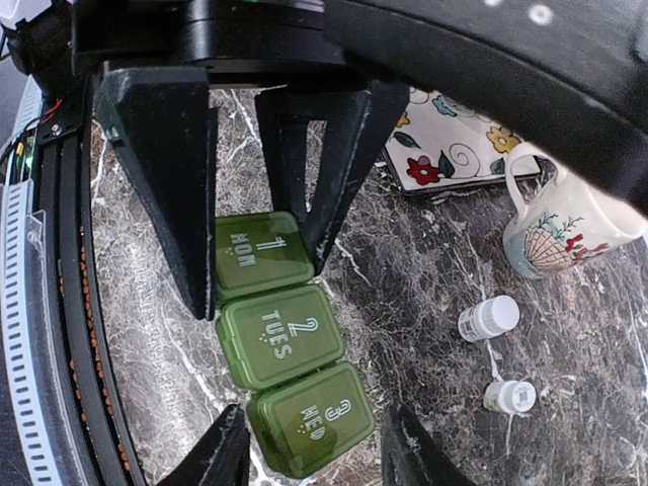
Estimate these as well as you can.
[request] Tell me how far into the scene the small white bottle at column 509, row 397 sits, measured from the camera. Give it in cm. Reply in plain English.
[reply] 23.3 cm, roughly.
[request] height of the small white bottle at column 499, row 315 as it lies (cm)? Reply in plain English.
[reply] It stands 5.9 cm high.
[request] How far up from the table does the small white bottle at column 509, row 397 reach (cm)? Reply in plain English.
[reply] It stands 5.1 cm high.
